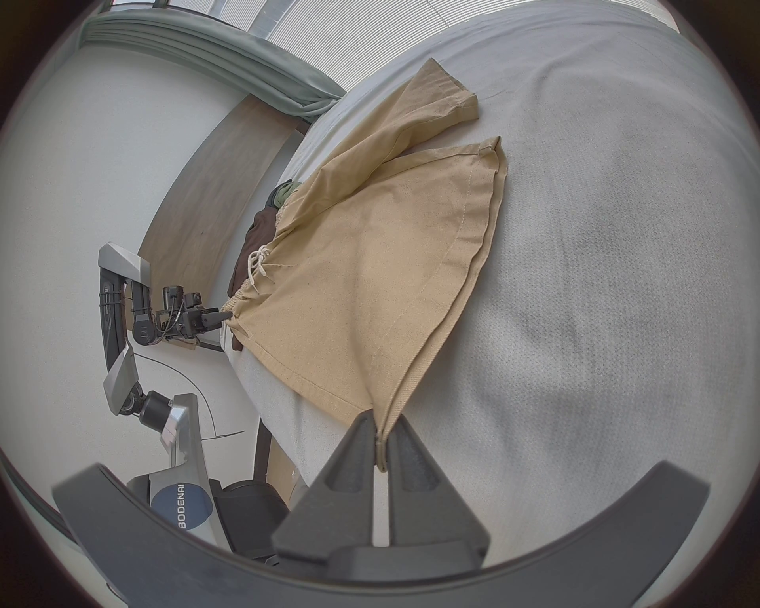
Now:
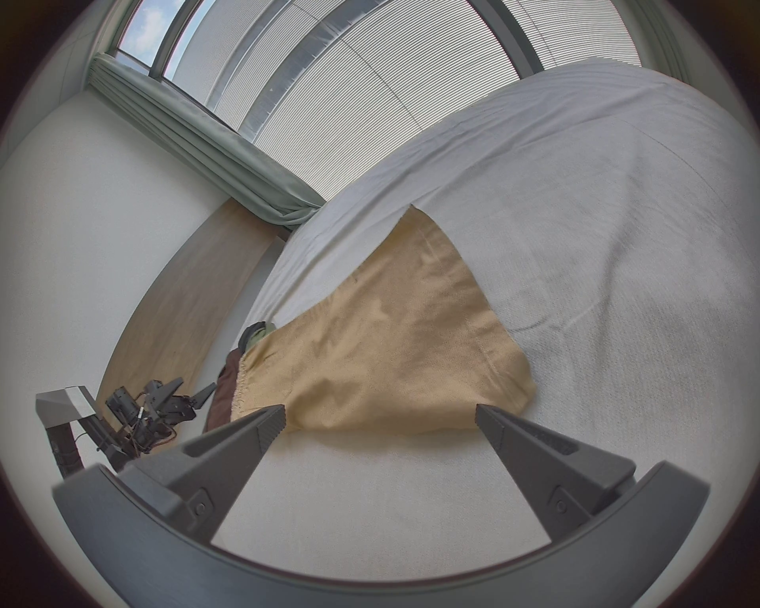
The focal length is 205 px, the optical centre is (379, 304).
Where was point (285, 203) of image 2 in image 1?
[306, 95]
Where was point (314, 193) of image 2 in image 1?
[335, 85]
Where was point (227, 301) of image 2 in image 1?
[250, 185]
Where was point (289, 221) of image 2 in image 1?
[309, 111]
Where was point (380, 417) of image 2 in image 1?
[390, 137]
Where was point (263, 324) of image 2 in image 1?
[289, 181]
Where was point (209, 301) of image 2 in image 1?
[233, 186]
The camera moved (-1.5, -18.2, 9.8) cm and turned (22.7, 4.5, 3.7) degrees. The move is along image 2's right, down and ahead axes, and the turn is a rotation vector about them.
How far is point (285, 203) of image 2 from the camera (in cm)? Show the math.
In image 1: (306, 95)
Lens distortion: too large to triangulate
Depth by eye ≈ 108.0 cm
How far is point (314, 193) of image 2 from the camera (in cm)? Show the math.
In image 1: (335, 85)
Lens distortion: too large to triangulate
Depth by eye ≈ 112.1 cm
